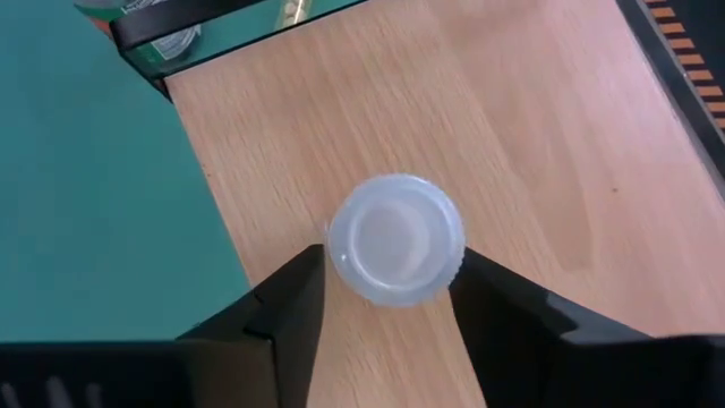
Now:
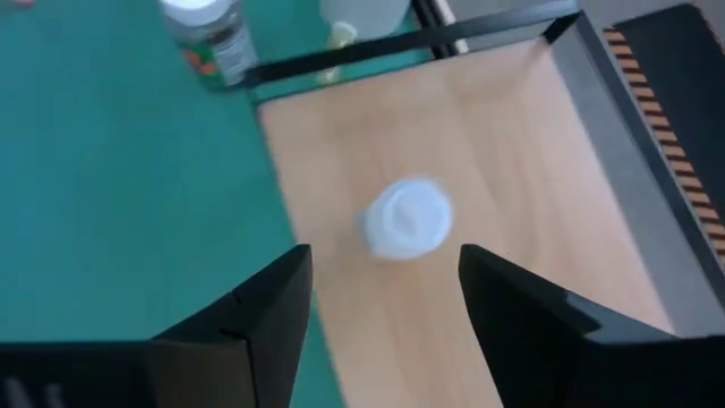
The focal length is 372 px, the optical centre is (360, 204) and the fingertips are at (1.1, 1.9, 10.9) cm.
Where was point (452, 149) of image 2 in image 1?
[454, 108]
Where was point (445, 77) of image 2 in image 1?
[432, 5]
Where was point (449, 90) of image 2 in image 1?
[441, 22]
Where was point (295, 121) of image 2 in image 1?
[222, 96]
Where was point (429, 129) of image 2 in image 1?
[418, 83]
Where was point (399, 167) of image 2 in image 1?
[379, 145]
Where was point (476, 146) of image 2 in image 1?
[489, 101]
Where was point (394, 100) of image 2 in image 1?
[363, 44]
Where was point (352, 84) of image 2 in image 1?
[299, 30]
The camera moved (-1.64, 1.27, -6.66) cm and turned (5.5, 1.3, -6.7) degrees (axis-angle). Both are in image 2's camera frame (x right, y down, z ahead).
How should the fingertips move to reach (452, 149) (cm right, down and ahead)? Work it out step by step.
Same point in image 1: (454, 108)
Lens distortion: small
With the camera's turn undone = (454, 108) rotated by (-5.5, -1.3, 6.7) degrees = (452, 156)
Parallax in y = 156 − 149 = 7 px, too small to triangulate
Depth by eye ≈ 22.0 cm
Right of the camera = (x − centre x) × depth / focal length = (452 − 360) × 22.0 / 372 = 5.4 cm
Down from the camera = (y − centre y) × depth / focal length = (149 − 204) × 22.0 / 372 = -3.3 cm
Offset = (right, down, depth) − fingertips = (5.4, -3.3, 22.0) − (1.1, 1.9, 10.9) = (4.3, -5.2, 11.1) cm
Between the fingers? no
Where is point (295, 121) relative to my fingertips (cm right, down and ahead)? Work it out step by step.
Same point in image 1: (222, 96)
Lens distortion: small
With the camera's turn undone = (222, 96) rotated by (-5.5, -1.3, 6.7) degrees = (227, 118)
Parallax in x = 227 − 295 = -68 px
Pixels from centre = 227 − 360 = -133 px
Depth = (focal length × move right − pixels from centre × move ahead) / parallax = (372 × (-1.64) − (-133) × (-6.66)) / (-68) = (-610.08 − 885.78) / (-68) = -1495.86 / (-68) = 22.0 cm
Right of the camera = (x − centre x) × depth / focal length = (295 − 360) × 22.0 / 372 = -3.8 cm
Down from the camera = (y − centre y) × depth / focal length = (121 − 204) × 22.0 / 372 = -4.9 cm
Offset = (right, down, depth) − fingertips = (-3.8, -4.9, 22.0) − (1.1, 1.9, 10.9) = (-4.9, -6.8, 11.1) cm
Between the fingers? no
